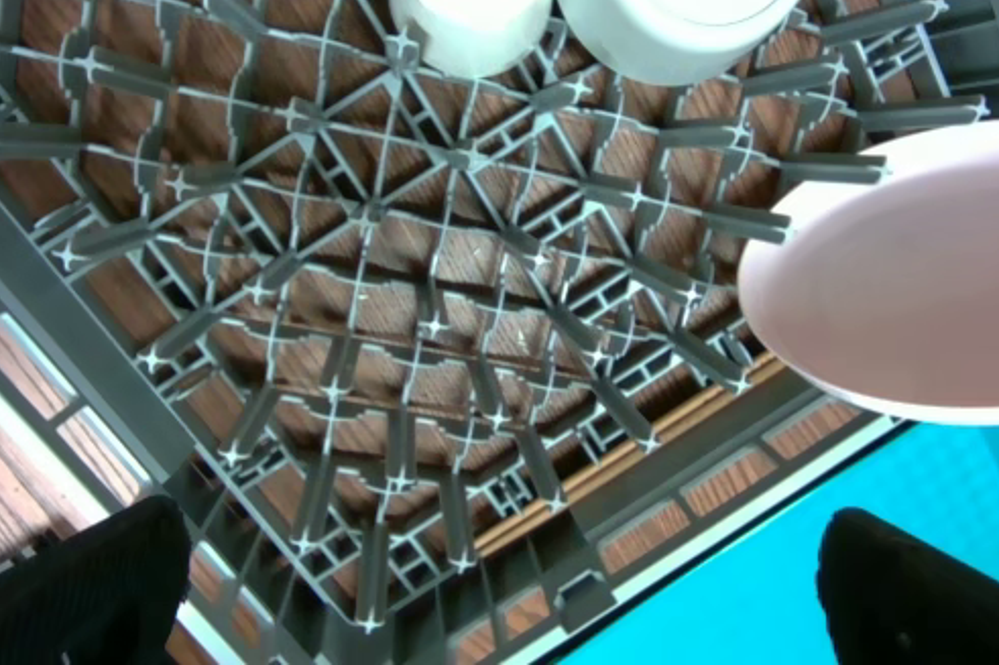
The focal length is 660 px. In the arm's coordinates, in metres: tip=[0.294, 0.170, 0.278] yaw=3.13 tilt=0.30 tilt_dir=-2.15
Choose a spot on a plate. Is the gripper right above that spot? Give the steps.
Plate: pixel (949, 297)
Spot straight below the gripper: (422, 261)
Offset right in the image ~ 0.218 m
Offset up in the image ~ 0.000 m
Image right, in the arm's axes = (cos(yaw), sin(yaw)) = (cos(3.13), sin(3.13)) = (-1.000, 0.012)
Image up, in the arm's axes = (-sin(yaw), cos(yaw)) = (-0.012, -1.000)
Move = offset right * image right + offset up * image up = 0.218 * (-1.000, 0.012) + 0.000 * (-0.012, -1.000) = (-0.218, 0.003) m
New position = tip + move = (0.294, 0.170) + (-0.218, 0.003) = (0.076, 0.173) m
Distance to move = sqrt((-0.218)**2 + 0.003**2) = 0.218 m
Lined up (within 0.02 m)? 0.218 >= 0.02, so no
